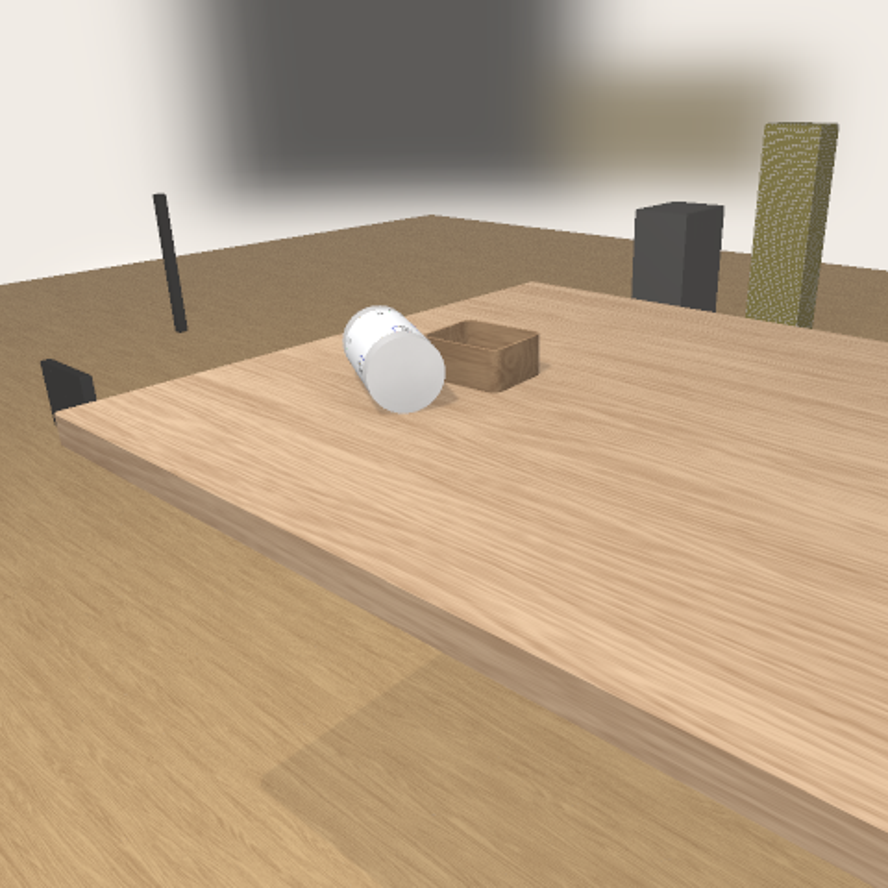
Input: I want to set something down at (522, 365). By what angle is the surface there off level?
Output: 90°.
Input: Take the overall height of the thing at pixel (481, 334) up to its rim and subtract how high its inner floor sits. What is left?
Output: 33 mm.
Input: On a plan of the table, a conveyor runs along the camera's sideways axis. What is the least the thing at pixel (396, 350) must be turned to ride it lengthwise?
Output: 74°.
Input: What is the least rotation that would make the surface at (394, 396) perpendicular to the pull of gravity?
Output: 90°.
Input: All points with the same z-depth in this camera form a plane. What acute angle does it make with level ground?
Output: 67°.
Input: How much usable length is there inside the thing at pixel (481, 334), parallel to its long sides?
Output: 75 mm.
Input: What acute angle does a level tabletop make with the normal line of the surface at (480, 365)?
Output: 0°.
